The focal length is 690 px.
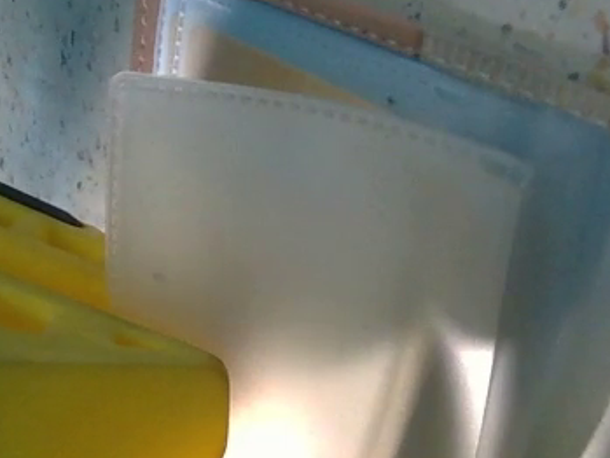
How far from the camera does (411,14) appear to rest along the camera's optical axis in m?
0.087

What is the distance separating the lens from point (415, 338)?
0.274 feet

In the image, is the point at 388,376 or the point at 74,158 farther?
the point at 74,158

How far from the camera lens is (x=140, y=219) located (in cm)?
9.6

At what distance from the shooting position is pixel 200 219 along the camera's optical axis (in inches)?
3.70

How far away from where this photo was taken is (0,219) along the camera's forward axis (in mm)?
106

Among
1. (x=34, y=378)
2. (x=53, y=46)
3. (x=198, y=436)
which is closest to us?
(x=34, y=378)

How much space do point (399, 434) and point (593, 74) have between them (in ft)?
0.161

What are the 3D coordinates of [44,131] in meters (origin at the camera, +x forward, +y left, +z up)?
(0.170, 0.063, 0.023)

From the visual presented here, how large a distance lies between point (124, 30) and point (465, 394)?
0.097 m

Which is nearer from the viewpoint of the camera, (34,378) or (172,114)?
(34,378)

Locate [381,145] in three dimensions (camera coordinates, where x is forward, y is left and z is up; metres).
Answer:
(0.082, -0.009, 0.010)

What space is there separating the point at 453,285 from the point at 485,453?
0.84 inches

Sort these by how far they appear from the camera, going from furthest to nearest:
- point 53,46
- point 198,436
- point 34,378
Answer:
point 53,46 → point 198,436 → point 34,378

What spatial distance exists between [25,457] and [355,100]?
0.190 ft

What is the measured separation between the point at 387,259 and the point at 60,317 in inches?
1.53

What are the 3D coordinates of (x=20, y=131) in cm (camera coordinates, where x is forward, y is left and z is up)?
(18.1, 7.3, 2.4)

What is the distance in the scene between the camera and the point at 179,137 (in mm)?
93

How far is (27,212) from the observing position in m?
0.110

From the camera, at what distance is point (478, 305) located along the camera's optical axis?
7.8cm

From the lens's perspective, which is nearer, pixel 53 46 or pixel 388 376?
pixel 388 376

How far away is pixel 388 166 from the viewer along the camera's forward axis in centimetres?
8.2

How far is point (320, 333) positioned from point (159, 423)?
2.5cm
